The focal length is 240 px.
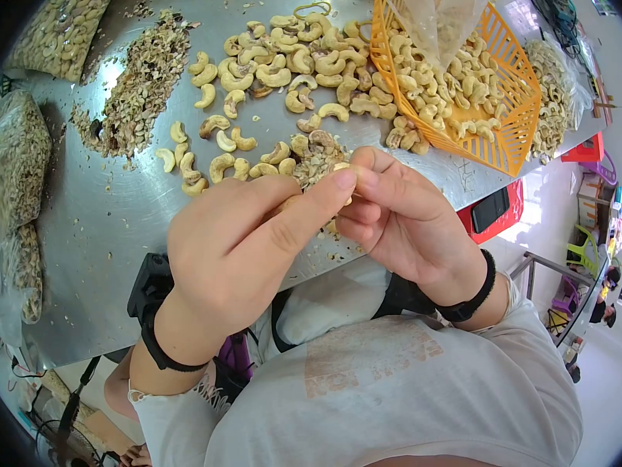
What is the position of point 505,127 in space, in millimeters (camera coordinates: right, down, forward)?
(252, -142, 212)

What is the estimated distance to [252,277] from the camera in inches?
3.82

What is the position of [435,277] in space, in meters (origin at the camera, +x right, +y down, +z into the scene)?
(0.088, 0.032, 0.152)

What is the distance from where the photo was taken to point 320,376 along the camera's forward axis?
165mm

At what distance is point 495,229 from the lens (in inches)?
21.16

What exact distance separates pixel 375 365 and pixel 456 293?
0.088 meters

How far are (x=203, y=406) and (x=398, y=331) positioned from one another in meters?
0.218

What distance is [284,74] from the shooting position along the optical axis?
0.573 ft

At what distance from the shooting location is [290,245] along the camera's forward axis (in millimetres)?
100

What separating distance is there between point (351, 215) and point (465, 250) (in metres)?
0.087

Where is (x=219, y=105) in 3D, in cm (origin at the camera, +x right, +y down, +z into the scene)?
(-8.5, -11.6, 18.5)

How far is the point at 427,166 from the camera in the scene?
0.745 feet

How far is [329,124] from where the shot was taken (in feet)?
0.666

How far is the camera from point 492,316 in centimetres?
18.5

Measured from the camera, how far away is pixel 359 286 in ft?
0.964
